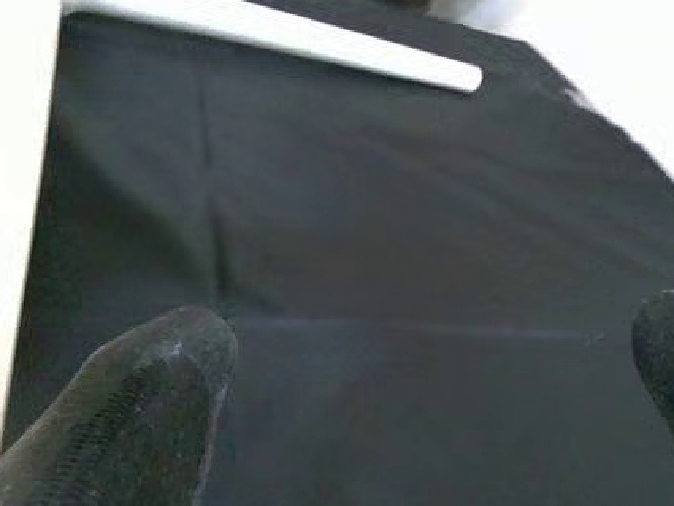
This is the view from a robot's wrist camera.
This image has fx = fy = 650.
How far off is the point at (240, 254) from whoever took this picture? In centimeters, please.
33.4cm

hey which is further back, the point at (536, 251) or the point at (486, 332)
The point at (536, 251)

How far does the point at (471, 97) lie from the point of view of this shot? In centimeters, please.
65.9cm

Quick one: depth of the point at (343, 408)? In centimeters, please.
27.8cm

